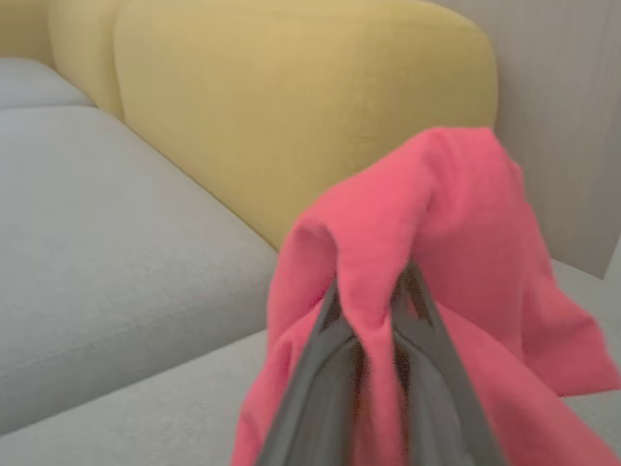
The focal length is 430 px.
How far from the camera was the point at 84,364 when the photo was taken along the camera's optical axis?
0.459 meters

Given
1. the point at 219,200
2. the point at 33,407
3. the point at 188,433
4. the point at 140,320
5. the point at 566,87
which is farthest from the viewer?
the point at 219,200

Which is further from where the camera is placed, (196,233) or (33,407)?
(196,233)

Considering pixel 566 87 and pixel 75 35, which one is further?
pixel 75 35

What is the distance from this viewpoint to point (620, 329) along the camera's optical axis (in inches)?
16.10

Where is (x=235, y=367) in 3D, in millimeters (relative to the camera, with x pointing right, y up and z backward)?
(-65, -118, -388)

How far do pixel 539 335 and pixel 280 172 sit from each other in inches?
20.94

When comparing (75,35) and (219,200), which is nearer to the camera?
(219,200)

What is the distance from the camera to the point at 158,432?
1.059 ft

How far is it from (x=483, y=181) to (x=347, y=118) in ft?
1.373

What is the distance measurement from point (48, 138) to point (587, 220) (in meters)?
1.054

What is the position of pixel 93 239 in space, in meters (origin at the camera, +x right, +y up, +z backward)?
(-0.276, -0.008, -0.591)

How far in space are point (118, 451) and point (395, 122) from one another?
419mm

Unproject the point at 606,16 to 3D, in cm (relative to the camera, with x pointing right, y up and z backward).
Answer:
(38.3, 28.5, -49.3)

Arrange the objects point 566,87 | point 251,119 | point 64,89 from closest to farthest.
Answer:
point 566,87, point 251,119, point 64,89

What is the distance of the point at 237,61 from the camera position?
688mm

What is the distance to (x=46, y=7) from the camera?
2.162 meters

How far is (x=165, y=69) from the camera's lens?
0.969 meters

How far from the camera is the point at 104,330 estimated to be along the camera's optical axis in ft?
1.562

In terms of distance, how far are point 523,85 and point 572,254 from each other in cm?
27.6

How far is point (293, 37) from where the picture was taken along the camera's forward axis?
0.575 m

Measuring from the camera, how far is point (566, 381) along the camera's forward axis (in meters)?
0.141

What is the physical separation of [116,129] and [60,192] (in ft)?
1.552
